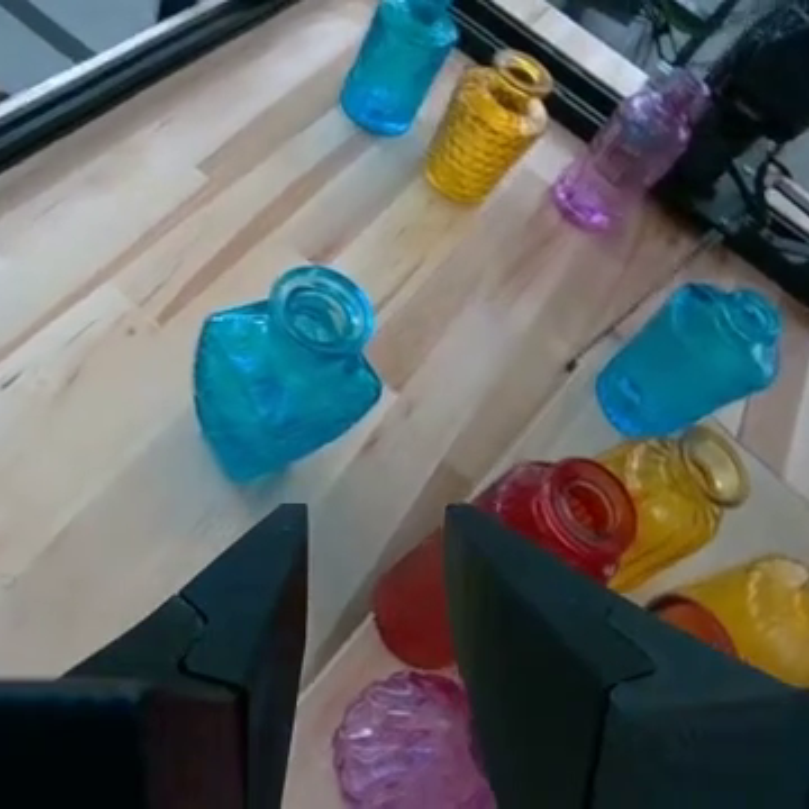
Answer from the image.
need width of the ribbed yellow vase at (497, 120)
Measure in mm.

66

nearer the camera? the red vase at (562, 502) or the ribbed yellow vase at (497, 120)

red vase

